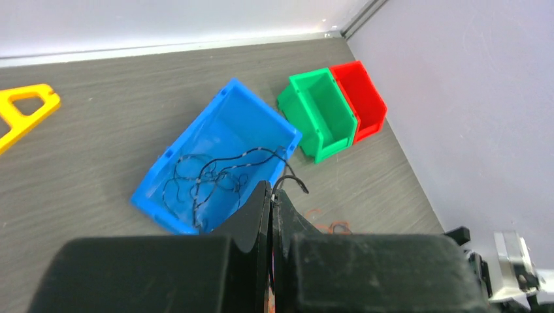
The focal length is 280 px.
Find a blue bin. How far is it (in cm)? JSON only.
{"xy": [215, 150], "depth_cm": 52.3}
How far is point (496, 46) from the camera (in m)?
0.60
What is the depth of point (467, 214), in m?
0.75
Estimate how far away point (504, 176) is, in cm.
65.7
